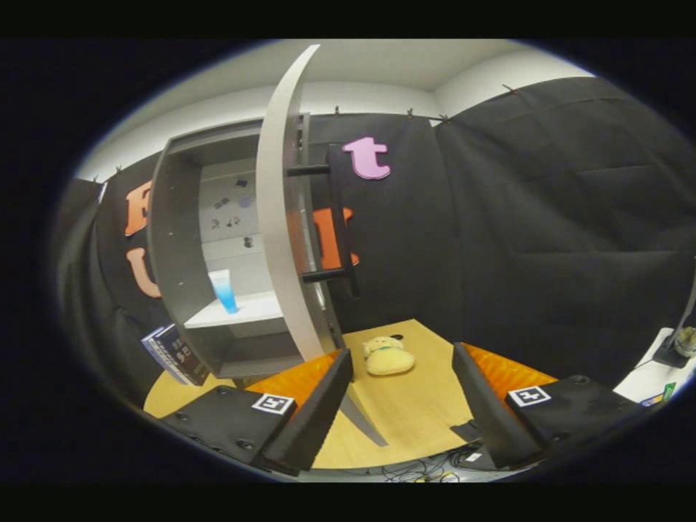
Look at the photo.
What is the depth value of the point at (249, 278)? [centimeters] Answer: Approx. 80.1 centimeters.
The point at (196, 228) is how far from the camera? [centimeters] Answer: Approx. 72.0 centimeters.
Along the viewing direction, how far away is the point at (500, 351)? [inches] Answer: Approx. 38.5 inches.
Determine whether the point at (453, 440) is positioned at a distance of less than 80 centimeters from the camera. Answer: Yes.
